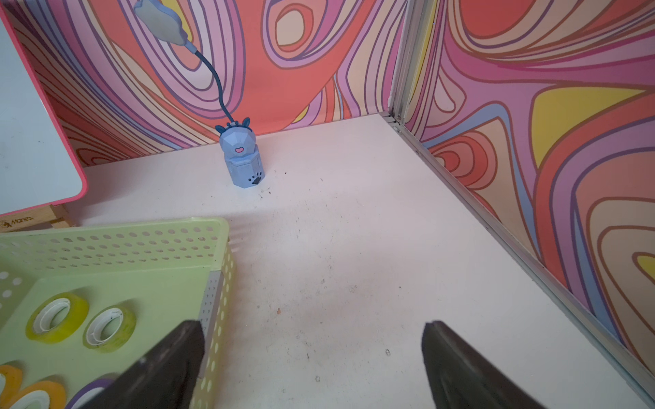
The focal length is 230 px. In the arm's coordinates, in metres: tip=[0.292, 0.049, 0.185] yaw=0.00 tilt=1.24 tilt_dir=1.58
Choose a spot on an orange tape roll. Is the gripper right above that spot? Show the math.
Orange tape roll: pixel (46, 394)
Spot straight below the gripper: (324, 398)
Gap right in the picture ≈ -0.274 m
Gap up in the picture ≈ -0.001 m
Picture right, in the arm's axes = (cos(yaw), sin(yaw)) = (cos(0.00), sin(0.00)) = (1.000, 0.000)
Picture up, in the arm's axes = (-sin(yaw), cos(yaw)) = (0.000, 1.000)
Move = gap right * picture right + gap up * picture up = -0.274 * (1.000, 0.000) + (-0.001) * (0.000, 1.000) = (-0.274, -0.001) m
Goal = tip + move = (0.292, 0.049) + (-0.274, -0.001) = (0.018, 0.048) m
Distance to move = sqrt((-0.274)^2 + (-0.001)^2) = 0.274 m
Lined up (within 0.02 m)? 0.274 >= 0.02, so no
